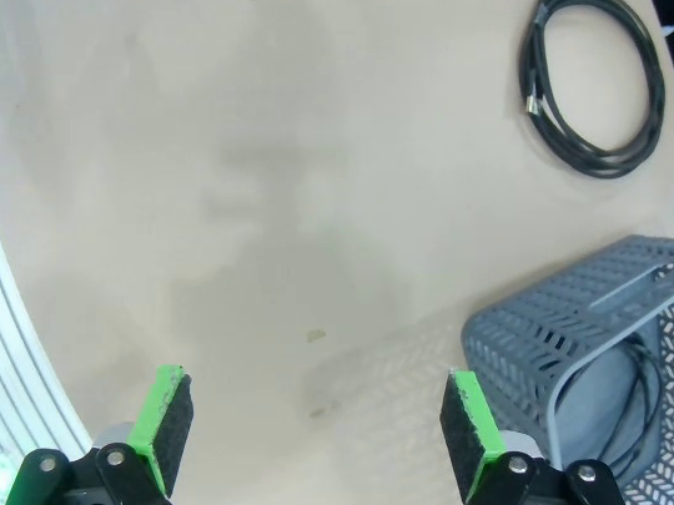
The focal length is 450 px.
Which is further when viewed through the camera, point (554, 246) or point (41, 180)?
point (554, 246)

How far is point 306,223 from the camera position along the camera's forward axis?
11.49 inches

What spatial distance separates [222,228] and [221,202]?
1.7cm

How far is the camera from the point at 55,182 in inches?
10.20

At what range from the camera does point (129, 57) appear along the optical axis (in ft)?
0.842

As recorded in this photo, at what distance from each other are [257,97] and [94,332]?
0.191 meters

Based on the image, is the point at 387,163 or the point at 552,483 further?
the point at 387,163

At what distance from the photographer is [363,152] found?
0.292 meters

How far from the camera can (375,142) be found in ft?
0.957

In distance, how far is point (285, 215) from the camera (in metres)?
0.289

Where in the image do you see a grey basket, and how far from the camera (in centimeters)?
(543, 333), 24.8 centimeters

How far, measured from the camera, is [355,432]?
1.044ft

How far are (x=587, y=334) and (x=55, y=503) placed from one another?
0.245 metres

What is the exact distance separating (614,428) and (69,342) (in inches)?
18.94

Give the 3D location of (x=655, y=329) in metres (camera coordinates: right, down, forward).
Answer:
(0.305, 0.074, 0.355)

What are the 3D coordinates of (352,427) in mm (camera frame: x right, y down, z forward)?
(11, 128, 317)

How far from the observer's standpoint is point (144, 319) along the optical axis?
282mm

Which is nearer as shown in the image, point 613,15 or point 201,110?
point 201,110
